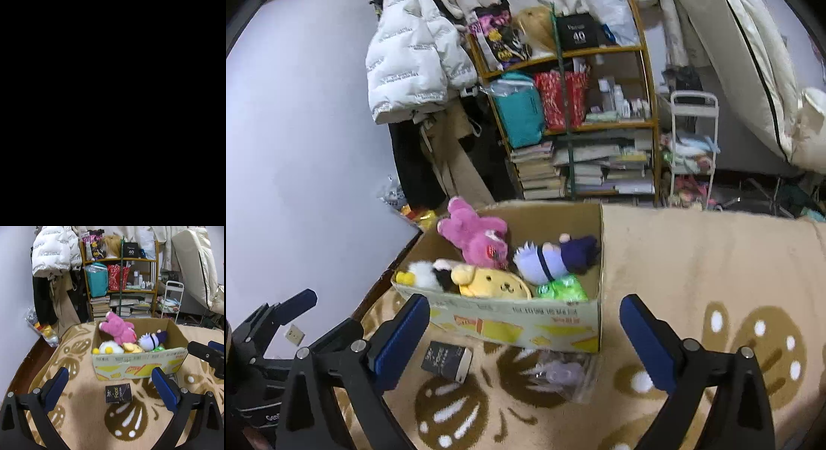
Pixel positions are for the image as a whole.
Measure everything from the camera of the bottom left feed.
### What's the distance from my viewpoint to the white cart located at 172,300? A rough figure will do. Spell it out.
Ninety-one centimetres.

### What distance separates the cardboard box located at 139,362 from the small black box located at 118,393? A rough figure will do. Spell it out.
Nine centimetres.

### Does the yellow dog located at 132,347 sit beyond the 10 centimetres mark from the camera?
Yes.

